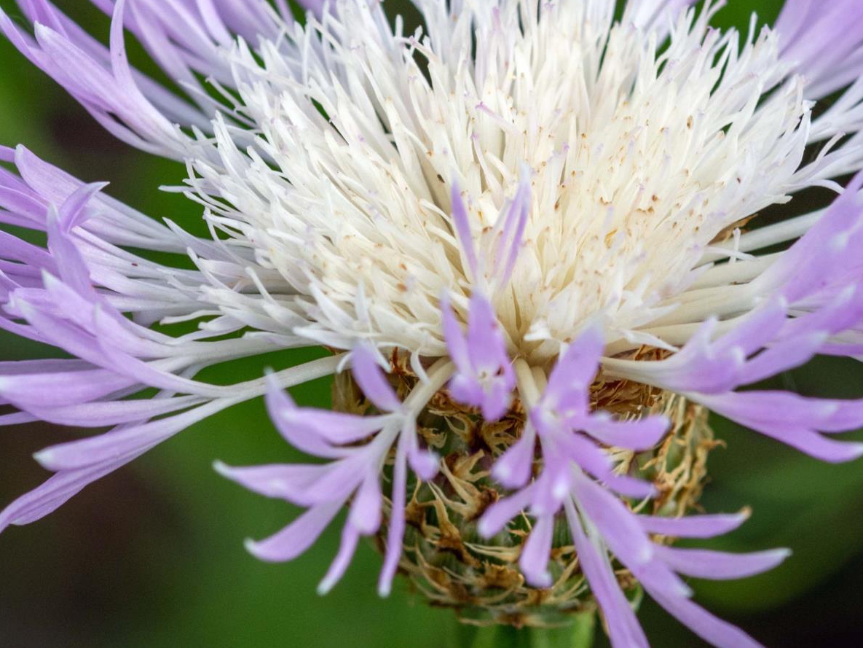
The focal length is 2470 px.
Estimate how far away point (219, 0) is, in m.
0.182
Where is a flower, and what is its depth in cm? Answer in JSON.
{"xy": [514, 205], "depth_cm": 15.1}
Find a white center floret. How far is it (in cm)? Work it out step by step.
Location: (493, 135)
Edges: (189, 187), (802, 146)
Apparent size = sqrt((802 - 189)^2 + (187 - 146)^2) = 614 px
Actual size ≈ 4.1 cm
Distance from the camera = focal length * actual size / apparent size = 2470 * 4.1 / 614 = 16.5 cm
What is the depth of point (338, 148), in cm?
16.5
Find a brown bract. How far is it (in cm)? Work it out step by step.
Location: (473, 490)
Edges: (381, 543), (717, 444)
Apparent size = sqrt((717 - 381)^2 + (543 - 444)^2) = 350 px
Actual size ≈ 2.2 cm
Distance from the camera = focal length * actual size / apparent size = 2470 * 2.2 / 350 = 15.5 cm
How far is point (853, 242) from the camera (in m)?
0.148
